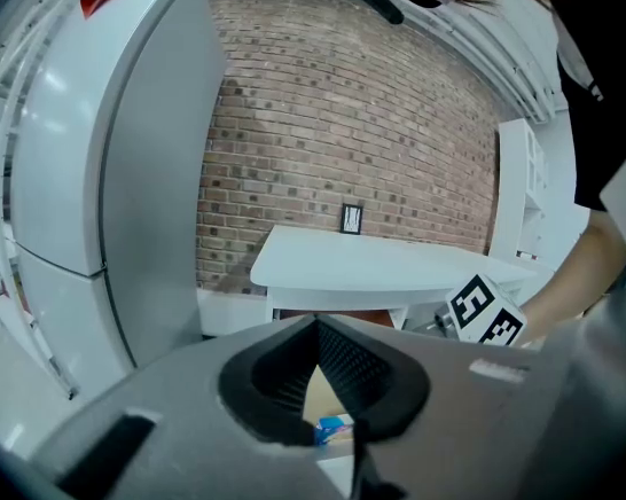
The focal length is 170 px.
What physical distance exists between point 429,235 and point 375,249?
2.227ft

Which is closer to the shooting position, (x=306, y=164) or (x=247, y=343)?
(x=247, y=343)

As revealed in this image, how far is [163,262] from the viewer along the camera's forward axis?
0.458 meters

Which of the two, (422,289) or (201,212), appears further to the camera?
(201,212)

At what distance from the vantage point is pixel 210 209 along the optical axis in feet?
2.401

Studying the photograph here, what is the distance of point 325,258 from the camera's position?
397 millimetres

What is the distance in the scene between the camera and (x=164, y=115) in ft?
0.959

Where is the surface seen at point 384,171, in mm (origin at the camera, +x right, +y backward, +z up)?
(390, -836, 417)

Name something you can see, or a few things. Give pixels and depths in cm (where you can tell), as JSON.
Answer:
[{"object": "box", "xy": [333, 428]}, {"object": "brick wall", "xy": [330, 115], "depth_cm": 70.7}]

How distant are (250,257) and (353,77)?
1.116 m

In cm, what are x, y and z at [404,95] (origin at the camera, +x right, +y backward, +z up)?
(55.6, -72.8, 90.5)

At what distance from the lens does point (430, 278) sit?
0.347 meters

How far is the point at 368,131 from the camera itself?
0.761 m

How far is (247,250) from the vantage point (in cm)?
81.9

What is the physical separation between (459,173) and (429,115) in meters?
0.456

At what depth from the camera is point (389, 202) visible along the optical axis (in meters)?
0.888

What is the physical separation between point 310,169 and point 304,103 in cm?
33.8

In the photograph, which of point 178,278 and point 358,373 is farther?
point 178,278
